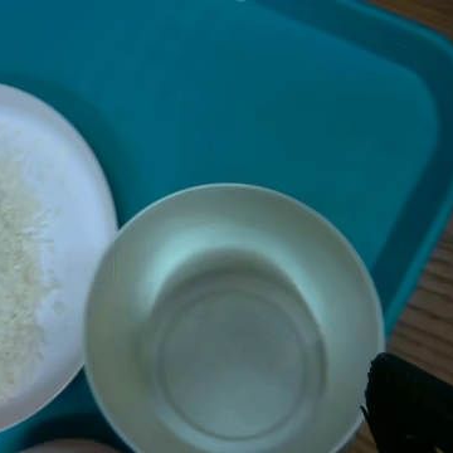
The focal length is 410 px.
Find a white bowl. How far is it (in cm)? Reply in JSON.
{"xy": [234, 337], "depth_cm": 20.2}
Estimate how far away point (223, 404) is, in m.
0.200
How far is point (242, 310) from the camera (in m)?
0.203
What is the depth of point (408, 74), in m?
0.208
